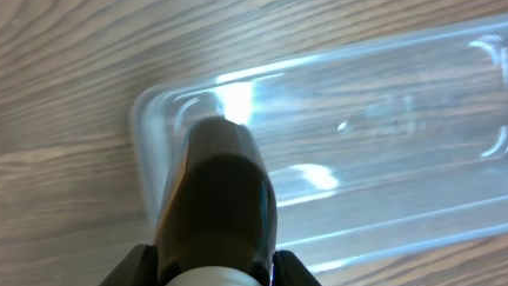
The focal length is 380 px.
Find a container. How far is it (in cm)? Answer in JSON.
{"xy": [416, 127], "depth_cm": 33.0}
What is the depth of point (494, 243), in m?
0.347
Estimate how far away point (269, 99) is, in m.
0.322
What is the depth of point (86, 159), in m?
0.322
